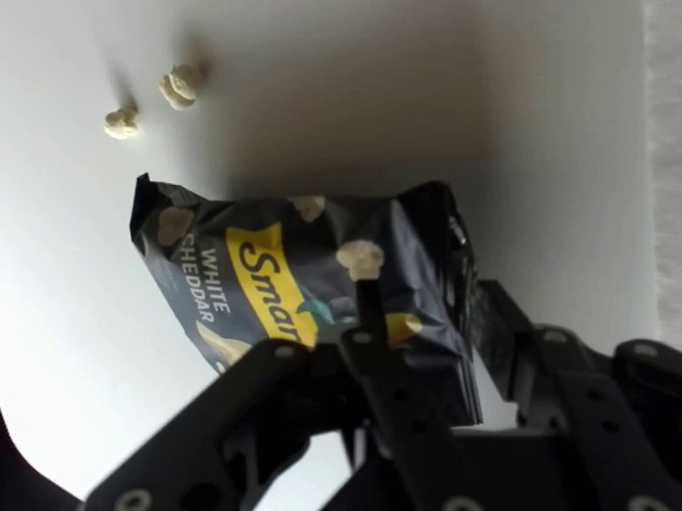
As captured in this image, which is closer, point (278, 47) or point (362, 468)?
point (362, 468)

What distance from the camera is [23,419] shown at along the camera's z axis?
1.721ft

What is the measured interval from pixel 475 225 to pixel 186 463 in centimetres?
15.5

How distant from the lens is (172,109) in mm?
260

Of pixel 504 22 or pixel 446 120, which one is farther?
pixel 446 120

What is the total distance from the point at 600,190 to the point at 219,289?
0.476 feet

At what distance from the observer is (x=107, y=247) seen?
33.4 cm

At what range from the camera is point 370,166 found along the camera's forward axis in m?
0.22

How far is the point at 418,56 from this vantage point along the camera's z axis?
7.65 inches

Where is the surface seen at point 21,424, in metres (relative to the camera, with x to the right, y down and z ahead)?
(-0.331, 0.175, 0.532)

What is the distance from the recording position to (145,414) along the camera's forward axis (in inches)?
15.82

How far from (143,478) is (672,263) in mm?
177

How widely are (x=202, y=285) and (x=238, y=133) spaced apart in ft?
0.26

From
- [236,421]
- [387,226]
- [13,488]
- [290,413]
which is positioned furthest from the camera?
[13,488]

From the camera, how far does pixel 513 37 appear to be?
0.18 metres

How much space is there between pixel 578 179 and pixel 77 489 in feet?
1.88

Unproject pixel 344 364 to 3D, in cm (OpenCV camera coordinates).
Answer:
(0.1, 2.5, 12.0)

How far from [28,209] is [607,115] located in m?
0.36

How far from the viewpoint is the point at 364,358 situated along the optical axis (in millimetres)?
118

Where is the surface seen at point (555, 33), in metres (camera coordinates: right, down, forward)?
(0.069, -0.072, 0.171)

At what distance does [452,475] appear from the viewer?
7.5 centimetres

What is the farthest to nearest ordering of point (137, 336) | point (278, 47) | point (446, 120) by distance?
point (137, 336) > point (278, 47) > point (446, 120)

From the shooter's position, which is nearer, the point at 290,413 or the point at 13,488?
the point at 290,413
